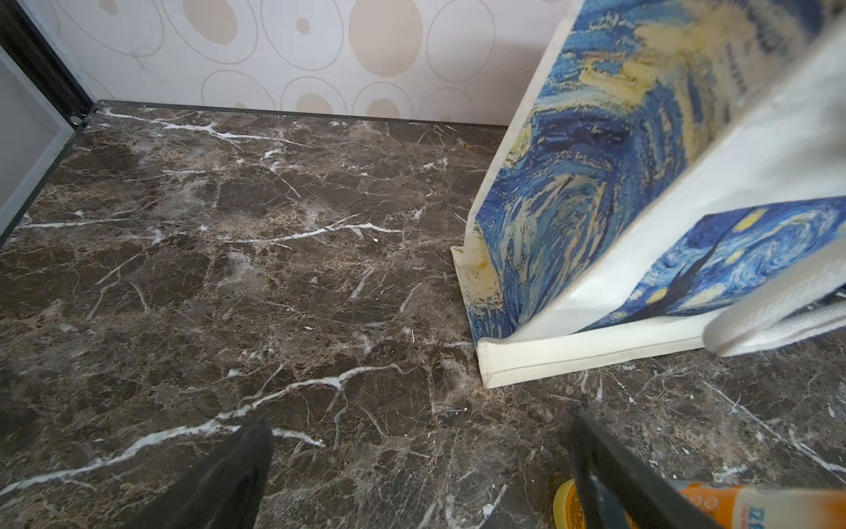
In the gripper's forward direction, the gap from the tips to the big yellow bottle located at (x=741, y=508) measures 0.2 in.
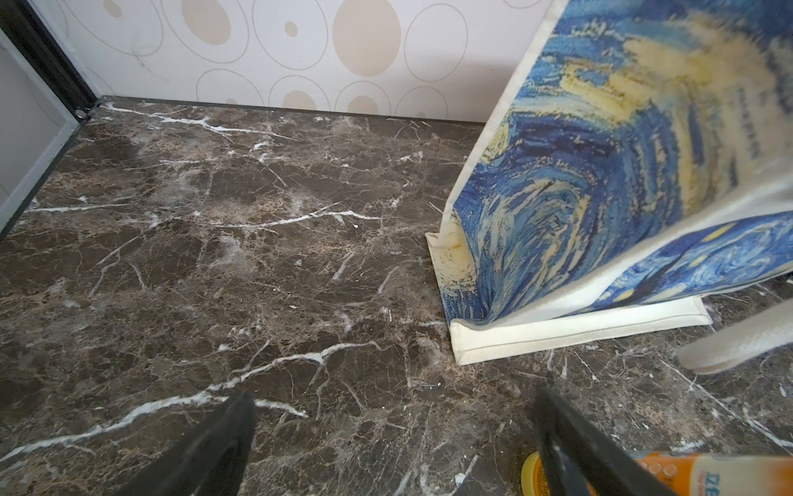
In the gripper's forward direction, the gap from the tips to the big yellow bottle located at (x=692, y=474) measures 0.3 in.
